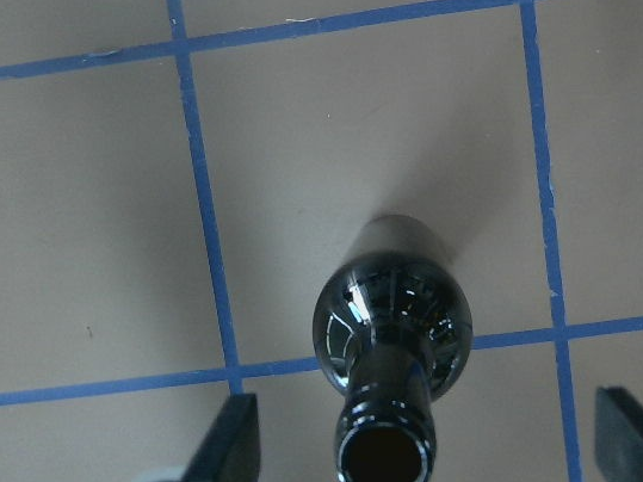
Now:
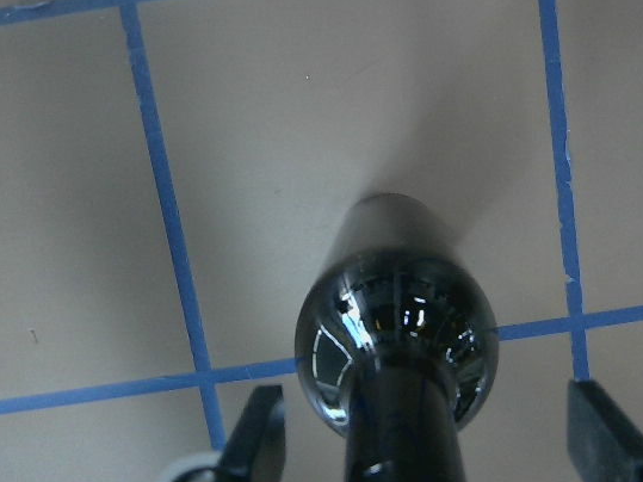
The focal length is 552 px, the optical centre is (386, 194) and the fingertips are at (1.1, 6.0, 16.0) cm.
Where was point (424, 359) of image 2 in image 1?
[411, 332]
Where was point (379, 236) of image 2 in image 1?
[383, 244]
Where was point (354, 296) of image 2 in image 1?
[359, 288]
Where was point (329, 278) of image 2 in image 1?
[340, 275]
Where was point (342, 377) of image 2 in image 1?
[346, 349]
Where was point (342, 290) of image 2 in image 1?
[350, 284]
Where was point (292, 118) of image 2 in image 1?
[315, 150]
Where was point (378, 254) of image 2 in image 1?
[380, 256]
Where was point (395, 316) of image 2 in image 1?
[389, 302]
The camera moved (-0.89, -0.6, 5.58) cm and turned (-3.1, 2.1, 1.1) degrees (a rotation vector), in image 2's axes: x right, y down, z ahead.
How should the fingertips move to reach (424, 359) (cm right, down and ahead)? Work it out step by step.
In image 1: (411, 332)
Lens distortion: small
Without the rotation = (411, 332) rotated by (3.1, -2.1, -1.1) degrees = (393, 300)
Disparity in y = 300 - 359 = -59 px
Pixels from centre = 300 - 194 = 106 px
Depth = (focal length × move down - pixels from centre × move ahead) / disparity = (552 × (-0.6) - 106 × 5.58) / (-59) = (-331.2 - 591.48) / (-59) = -922.68 / (-59) = 15.6 cm
Right of the camera = (x - centre x) × depth / focal length = (424 - 386) × 15.6 / 552 = 1.1 cm
Down from the camera = (y - centre y) × depth / focal length = (359 - 194) × 15.6 / 552 = 4.7 cm
From the fingertips = (right, down, depth) - fingertips = (1.1, 4.7, 15.6) - (1.1, 6.0, 16.0) = (0.0, -1.3, -0.4) cm
Is that point where the fingertips would close? maybe
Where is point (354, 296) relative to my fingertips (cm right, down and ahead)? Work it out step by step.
In image 1: (359, 288)
Lens distortion: small
Without the rotation = (359, 288) rotated by (3.1, -2.1, -1.1) degrees = (340, 258)
Disparity in y = 258 - 296 = -38 px
Pixels from centre = 258 - 194 = 64 px
Depth = (focal length × move down - pixels from centre × move ahead) / disparity = (552 × (-0.6) - 64 × 5.58) / (-38) = (-331.2 - 357.12) / (-38) = -688.32 / (-38) = 18.1 cm
Right of the camera = (x - centre x) × depth / focal length = (354 - 386) × 18.1 / 552 = -1.0 cm
Down from the camera = (y - centre y) × depth / focal length = (296 - 194) × 18.1 / 552 = 3.3 cm
From the fingertips = (right, down, depth) - fingertips = (-1.0, 3.3, 18.1) - (1.1, 6.0, 16.0) = (-2.1, -2.7, 2.1) cm
Is that point where the fingertips would close? no
